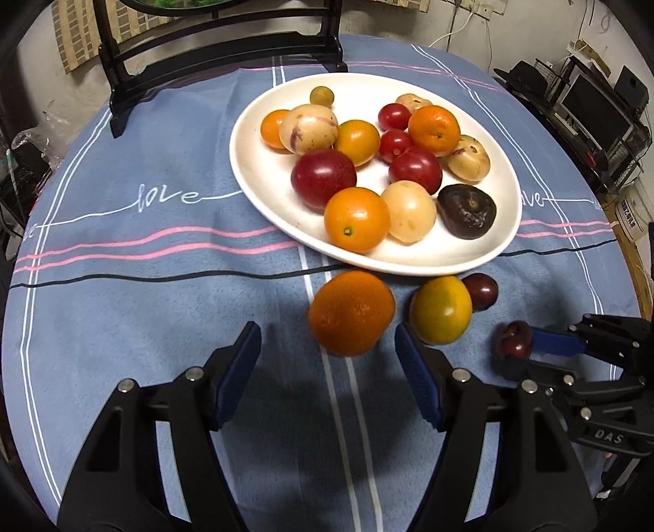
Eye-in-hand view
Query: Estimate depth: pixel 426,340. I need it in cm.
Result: 12.9 centimetres.
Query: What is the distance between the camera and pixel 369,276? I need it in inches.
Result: 4.8 inches.
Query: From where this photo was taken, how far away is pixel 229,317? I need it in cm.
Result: 13.9 centimetres.
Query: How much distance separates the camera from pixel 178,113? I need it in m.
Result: 0.232 metres.
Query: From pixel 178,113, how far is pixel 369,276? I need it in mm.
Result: 300 millimetres.
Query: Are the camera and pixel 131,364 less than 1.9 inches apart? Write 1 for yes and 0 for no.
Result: 0
